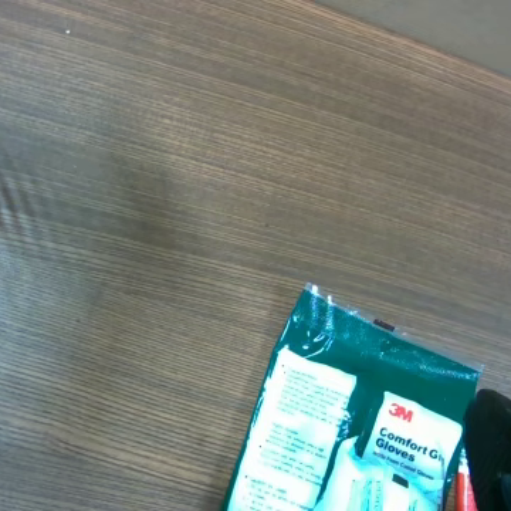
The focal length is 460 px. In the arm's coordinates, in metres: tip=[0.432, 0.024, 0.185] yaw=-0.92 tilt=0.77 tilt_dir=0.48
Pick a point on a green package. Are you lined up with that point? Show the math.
Green package: at (352, 444)
Where the gripper would land if it went straight down: (169, 405)
Error right in the picture ≈ 0.111 m
Error up in the picture ≈ -0.022 m
Picture right, in the arm's axes = (cos(yaw), sin(yaw)) = (cos(-0.92), sin(-0.92)) = (0.606, -0.796)
Picture up, in the arm's axes = (-sin(yaw), cos(yaw)) = (0.796, 0.606)
Move = error right * picture right + error up * picture up = 0.111 * (0.606, -0.796) + (-0.022) * (0.796, 0.606) = (0.050, -0.102) m
Target = tip + move = (0.432, 0.024) + (0.050, -0.102) = (0.482, -0.078) m
Distance to move = sqrt(0.050^2 + (-0.102)^2) = 0.114 m
Lined up (within 0.02 m)? 0.114 >= 0.02, so no
